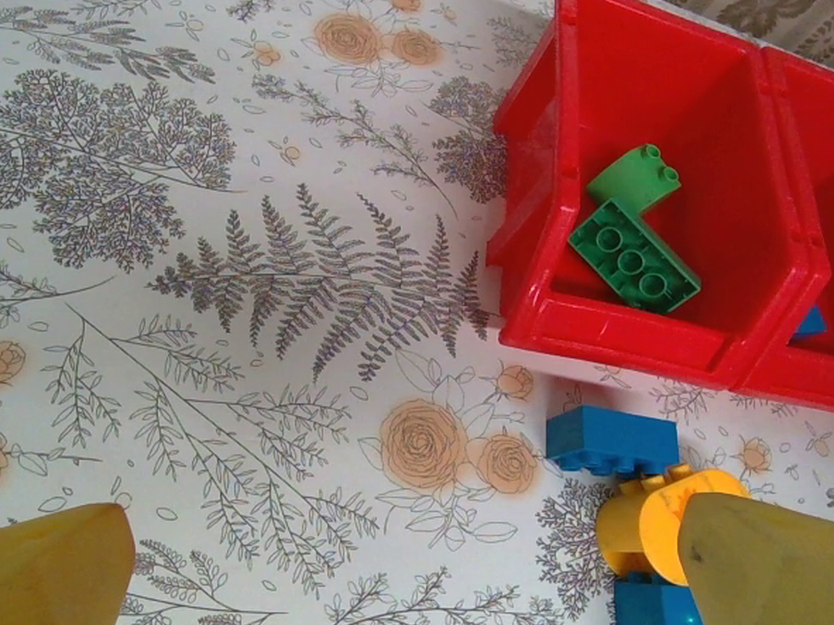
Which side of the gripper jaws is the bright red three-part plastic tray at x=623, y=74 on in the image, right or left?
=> Right
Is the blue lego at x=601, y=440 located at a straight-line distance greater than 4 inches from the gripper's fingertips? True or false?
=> True
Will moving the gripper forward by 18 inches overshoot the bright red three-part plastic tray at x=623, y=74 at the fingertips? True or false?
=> True
